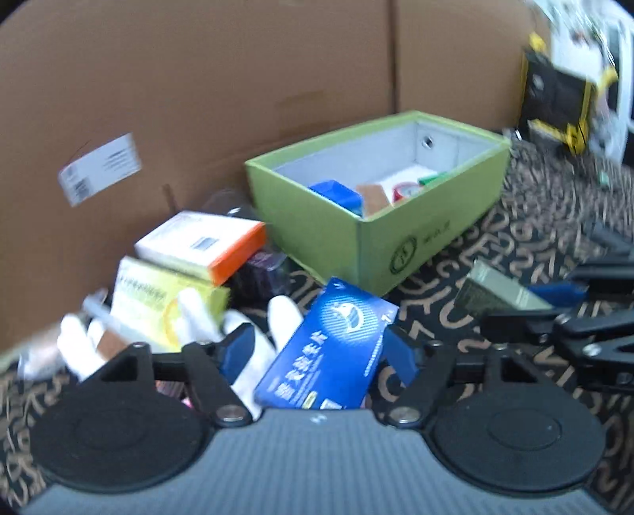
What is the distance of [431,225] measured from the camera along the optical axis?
0.795 ft

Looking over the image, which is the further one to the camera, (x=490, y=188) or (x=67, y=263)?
(x=490, y=188)

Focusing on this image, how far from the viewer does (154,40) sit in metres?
0.186

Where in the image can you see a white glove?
(263,355)

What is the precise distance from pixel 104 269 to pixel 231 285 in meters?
0.163

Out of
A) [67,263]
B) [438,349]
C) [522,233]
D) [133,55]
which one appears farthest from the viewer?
[522,233]

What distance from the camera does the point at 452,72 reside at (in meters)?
0.422

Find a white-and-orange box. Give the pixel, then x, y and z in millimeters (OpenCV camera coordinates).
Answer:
(202, 246), at (-96, -9, 234)

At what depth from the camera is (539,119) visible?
565 mm

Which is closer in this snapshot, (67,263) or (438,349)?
(438,349)

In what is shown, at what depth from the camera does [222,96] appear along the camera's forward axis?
10.23 inches

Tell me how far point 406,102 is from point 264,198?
288mm

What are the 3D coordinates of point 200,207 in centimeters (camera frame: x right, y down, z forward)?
(-13.1, -5.5, 30.9)

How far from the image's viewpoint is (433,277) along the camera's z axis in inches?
10.27

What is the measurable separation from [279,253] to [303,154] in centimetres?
13.4

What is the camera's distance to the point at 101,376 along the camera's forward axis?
6.8 cm

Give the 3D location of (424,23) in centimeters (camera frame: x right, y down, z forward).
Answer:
(17.1, -37.1, 33.6)

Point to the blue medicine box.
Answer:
(329, 345)

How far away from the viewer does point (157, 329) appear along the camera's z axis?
0.206 meters

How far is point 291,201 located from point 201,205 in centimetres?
12.4

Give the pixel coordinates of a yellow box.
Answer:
(159,297)
